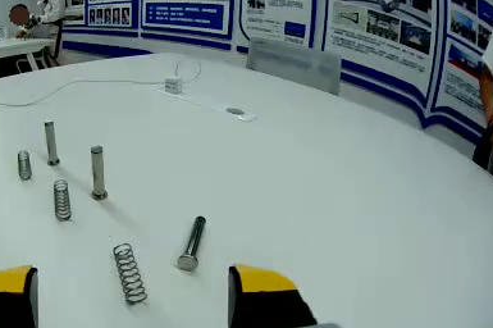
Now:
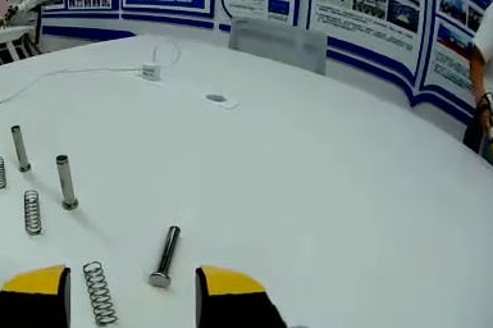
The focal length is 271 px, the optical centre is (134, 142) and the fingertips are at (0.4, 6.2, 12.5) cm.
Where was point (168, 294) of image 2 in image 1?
[195, 277]
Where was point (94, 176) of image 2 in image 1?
[121, 172]
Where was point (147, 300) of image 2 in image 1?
[175, 282]
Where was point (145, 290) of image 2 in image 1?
[173, 272]
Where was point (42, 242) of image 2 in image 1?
[71, 228]
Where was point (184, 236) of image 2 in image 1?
[209, 226]
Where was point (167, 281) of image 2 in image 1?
[194, 263]
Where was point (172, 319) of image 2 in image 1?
[199, 300]
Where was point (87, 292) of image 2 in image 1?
[117, 273]
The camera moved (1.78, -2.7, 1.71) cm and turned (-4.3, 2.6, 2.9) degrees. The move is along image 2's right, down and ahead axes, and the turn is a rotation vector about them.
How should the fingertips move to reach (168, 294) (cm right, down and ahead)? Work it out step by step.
In image 1: (195, 277)
Lens distortion: too large to triangulate
Depth ≈ 18.4 cm
Right of the camera ≈ 2.6 cm
Down from the camera ≈ 11.7 cm
From the fingertips = (right, down, depth) - fingertips = (2.6, 11.7, 18.4) - (0.4, 6.2, 12.5) = (2.2, 5.5, 5.9) cm
Would closing now pinch that exact spot? no
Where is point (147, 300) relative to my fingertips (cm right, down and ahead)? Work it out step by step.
In image 1: (175, 282)
Lens distortion: too large to triangulate
Depth ≈ 17.9 cm
Right of the camera ≈ 1.0 cm
Down from the camera ≈ 11.9 cm
From the fingertips = (right, down, depth) - fingertips = (1.0, 11.9, 17.9) - (0.4, 6.2, 12.5) = (0.6, 5.7, 5.4) cm
Would closing now pinch that exact spot? no
